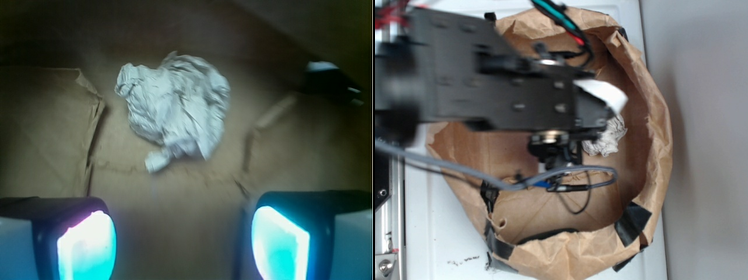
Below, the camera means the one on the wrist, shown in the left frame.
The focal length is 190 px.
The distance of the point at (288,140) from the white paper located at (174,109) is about 8.9 cm.
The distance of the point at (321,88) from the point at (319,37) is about 5.1 cm.
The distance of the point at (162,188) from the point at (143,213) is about 2.0 cm.
